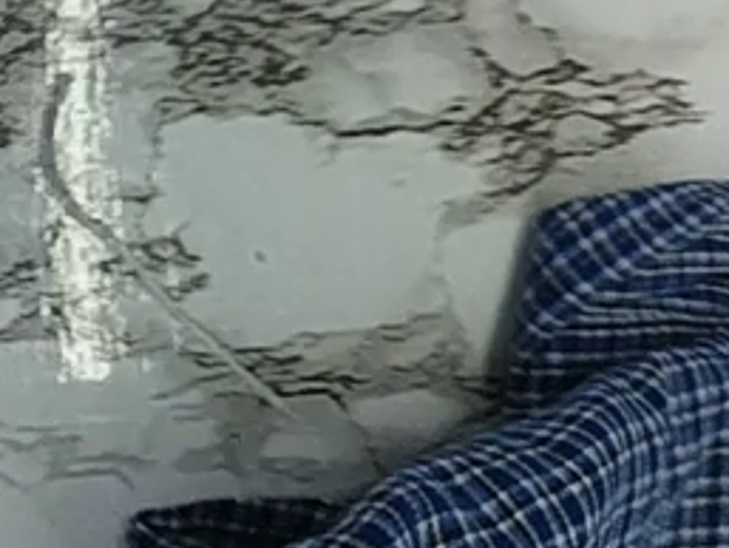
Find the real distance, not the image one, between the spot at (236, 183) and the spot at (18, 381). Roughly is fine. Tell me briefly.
5 cm
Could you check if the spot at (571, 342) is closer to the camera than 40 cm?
Yes.
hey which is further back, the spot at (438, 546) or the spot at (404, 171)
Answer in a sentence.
The spot at (404, 171) sits farther back.
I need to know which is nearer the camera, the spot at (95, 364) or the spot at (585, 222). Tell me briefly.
The spot at (95, 364), by the look of it.
